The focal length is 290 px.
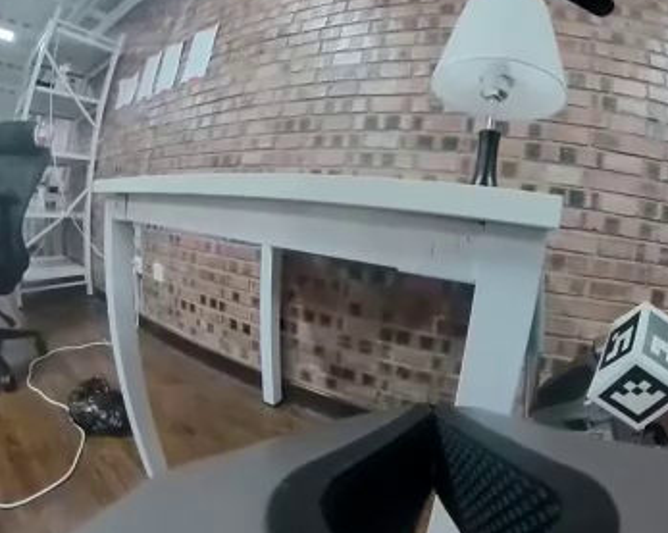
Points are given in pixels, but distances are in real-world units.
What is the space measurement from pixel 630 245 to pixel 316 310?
1.004 m

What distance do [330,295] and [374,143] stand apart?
0.514m

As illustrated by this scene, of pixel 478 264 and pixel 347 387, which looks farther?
pixel 347 387

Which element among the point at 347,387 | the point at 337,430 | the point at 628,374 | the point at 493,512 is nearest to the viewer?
the point at 493,512

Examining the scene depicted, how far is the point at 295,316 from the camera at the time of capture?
107.6 cm

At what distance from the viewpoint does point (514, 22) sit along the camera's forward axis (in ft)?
0.874

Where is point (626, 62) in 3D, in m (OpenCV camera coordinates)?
(0.780, -0.614, 0.442)

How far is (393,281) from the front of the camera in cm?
87.0

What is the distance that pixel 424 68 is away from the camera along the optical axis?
0.765 metres

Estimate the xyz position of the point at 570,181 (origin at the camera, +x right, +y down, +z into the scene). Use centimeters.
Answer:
(61.4, -23.5, 58.3)

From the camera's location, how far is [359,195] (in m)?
0.228

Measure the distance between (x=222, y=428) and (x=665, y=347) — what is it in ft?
3.820

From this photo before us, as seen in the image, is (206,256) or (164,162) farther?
(164,162)

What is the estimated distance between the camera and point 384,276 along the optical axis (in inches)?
34.83

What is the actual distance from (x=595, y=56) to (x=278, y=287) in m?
1.267

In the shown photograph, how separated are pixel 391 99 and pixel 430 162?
25.1 cm

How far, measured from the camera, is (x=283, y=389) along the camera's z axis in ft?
3.747

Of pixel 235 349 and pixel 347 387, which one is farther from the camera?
pixel 235 349

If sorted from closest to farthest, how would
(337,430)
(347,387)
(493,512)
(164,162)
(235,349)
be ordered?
(493,512)
(337,430)
(347,387)
(235,349)
(164,162)

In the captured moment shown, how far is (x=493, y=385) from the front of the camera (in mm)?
206

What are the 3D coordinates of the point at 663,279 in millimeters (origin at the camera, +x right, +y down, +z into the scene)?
(868, 43, 458)

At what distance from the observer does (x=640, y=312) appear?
0.512 feet
